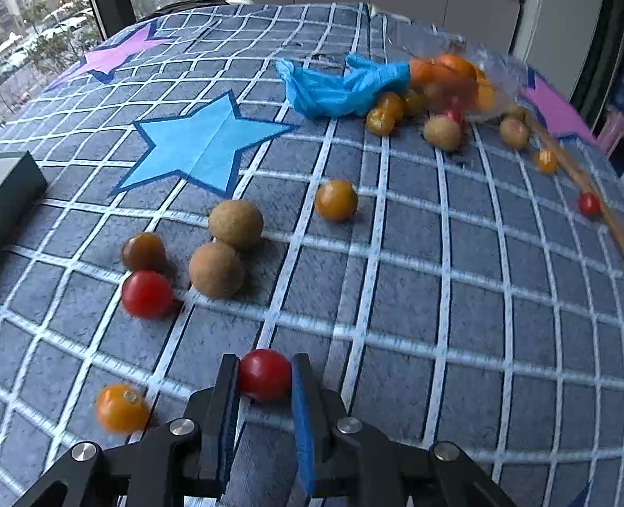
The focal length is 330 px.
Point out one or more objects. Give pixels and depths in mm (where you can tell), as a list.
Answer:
- orange tomato (122, 407): 96 mm
- crumpled blue glove (340, 87)
- red tomato (147, 294): 124 mm

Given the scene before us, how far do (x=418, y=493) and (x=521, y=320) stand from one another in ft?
0.39

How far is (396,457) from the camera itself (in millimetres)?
64

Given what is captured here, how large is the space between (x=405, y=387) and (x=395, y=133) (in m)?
0.17

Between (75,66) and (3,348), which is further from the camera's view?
(75,66)

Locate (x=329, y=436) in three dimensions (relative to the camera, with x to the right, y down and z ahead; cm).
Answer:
(0.6, 4.6, 7.3)

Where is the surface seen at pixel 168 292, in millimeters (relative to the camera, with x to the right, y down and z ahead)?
(-62, 16, 131)

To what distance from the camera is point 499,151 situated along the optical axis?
0.22m

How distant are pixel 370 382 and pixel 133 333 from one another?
0.11m

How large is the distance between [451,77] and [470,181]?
0.09 m

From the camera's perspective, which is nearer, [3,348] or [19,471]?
[19,471]

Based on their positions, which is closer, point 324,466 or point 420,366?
point 324,466

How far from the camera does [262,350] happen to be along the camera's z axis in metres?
0.12

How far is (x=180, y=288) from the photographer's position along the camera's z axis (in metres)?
0.14

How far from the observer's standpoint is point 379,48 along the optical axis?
0.33 m

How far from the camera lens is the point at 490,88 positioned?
21.8 centimetres

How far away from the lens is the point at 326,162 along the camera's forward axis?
196 mm

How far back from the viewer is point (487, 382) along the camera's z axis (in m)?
0.12
